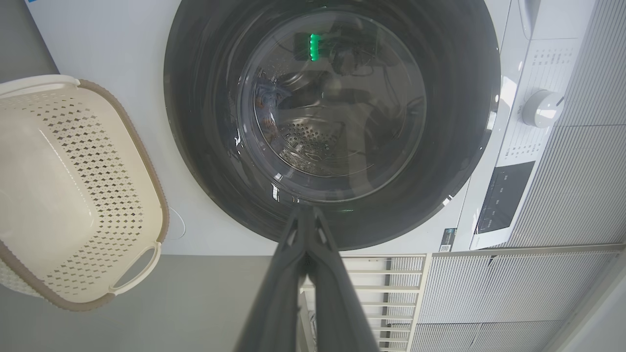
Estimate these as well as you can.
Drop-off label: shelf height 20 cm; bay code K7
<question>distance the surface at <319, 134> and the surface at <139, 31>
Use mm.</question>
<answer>308</answer>
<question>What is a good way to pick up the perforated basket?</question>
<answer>Grip it firmly by a handle on its rim and keep it level as you lift.</answer>
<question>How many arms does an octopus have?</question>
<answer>Eight arms</answer>
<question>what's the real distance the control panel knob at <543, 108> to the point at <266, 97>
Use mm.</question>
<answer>437</answer>
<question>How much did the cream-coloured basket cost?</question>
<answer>The photo can't tell.</answer>
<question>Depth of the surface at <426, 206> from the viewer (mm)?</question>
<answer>412</answer>
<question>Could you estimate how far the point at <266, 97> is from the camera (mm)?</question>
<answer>389</answer>
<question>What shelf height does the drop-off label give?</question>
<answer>20 cm</answer>
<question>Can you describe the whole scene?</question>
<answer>The view is turned sideways and shows a white front-loading laundry machine with a large dark round door. A cream basket with many small holes sits on one side, and a control panel with a dial is on the other. Dark gripper fingers reach in from the edge of the photo.</answer>
